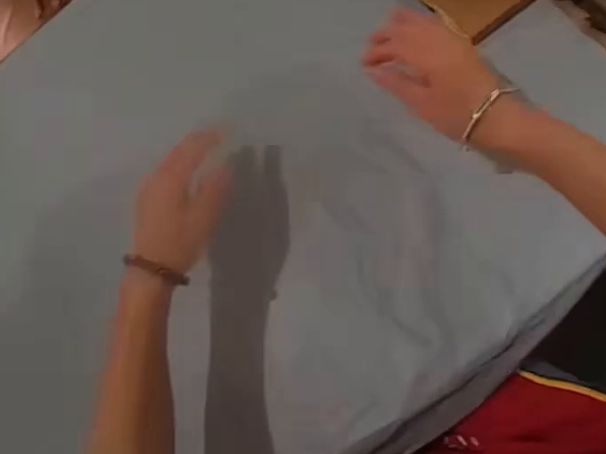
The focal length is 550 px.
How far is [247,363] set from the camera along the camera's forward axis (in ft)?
1.59

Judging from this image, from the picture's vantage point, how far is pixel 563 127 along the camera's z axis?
332 mm

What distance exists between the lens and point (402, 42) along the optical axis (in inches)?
15.23

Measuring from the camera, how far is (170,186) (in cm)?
41.1

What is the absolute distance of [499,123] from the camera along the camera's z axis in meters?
0.35

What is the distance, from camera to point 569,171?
32.2 centimetres

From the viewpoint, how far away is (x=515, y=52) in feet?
1.48

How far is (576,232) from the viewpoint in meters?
0.41

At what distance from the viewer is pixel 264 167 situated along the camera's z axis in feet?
1.67
